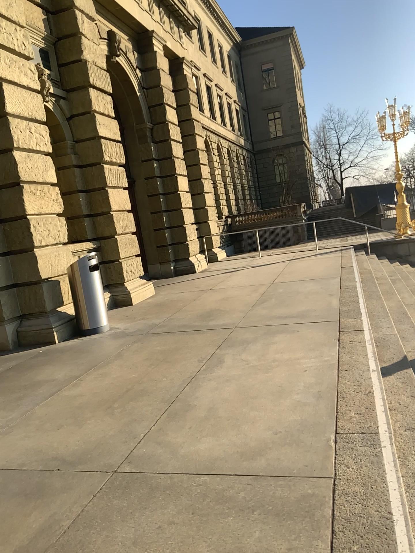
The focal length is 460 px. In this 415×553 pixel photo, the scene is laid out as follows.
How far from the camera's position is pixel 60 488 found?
112 inches

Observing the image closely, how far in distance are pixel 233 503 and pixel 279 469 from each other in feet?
1.28

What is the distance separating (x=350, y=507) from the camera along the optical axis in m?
2.29

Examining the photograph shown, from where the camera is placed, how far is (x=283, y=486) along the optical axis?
8.33ft

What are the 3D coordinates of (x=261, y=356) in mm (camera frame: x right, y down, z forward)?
(571, 893, 4758)

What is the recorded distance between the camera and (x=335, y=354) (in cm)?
451

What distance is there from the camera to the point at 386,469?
8.39 feet

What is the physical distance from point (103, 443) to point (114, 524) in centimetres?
98

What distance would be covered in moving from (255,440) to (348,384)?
1072 millimetres

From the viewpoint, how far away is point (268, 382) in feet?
13.3

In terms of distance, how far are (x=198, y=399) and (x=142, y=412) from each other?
479 mm

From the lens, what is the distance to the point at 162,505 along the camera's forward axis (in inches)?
99.3

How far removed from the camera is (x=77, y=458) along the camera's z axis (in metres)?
3.18

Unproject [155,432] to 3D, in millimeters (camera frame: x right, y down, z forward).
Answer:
(-377, 1200, 3402)

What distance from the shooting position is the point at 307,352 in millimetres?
4699

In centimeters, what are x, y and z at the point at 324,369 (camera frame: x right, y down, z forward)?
(107, 90, 418)
